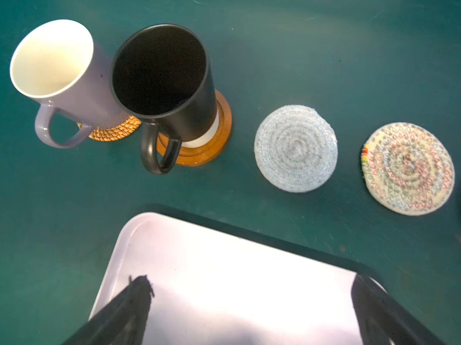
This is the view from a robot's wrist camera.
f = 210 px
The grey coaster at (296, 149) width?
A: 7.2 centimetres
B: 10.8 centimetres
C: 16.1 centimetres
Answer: B
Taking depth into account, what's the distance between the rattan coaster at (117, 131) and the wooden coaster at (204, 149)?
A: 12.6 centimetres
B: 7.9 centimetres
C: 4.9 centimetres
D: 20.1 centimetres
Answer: A
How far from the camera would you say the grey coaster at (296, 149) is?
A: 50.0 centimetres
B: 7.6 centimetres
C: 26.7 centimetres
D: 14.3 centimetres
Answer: C
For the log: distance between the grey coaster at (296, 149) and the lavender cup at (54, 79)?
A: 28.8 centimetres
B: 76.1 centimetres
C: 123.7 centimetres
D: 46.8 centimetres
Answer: A
